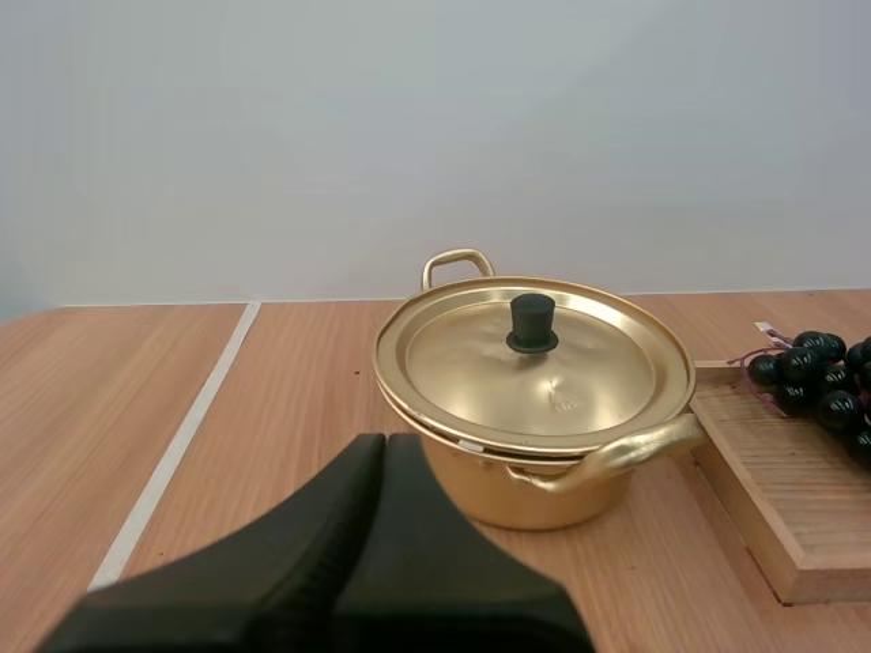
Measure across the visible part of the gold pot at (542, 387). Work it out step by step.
True size ≈ 18.9 cm
Edges: (448, 252), (619, 496)
Size in the image = √((619 − 448)² + (496 − 252)²) = 298 px
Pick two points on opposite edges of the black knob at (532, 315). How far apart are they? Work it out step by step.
True size ≈ 3.1 cm
Edges: (532, 294), (532, 353)
Size in the image = 353 − 294 = 59 px
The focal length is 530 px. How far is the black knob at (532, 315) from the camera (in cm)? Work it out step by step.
Distance = focal length × true size ÷ size in the image = 530 × 3.1 ÷ 59 = 27.8 cm
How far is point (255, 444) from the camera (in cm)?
33.3
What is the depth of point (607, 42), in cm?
39.4
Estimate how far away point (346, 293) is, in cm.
49.8
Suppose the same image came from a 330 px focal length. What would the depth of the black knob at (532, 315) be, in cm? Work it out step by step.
Distance = focal length × true size ÷ size in the image = 330 × 3.1 ÷ 59 = 17.3 cm
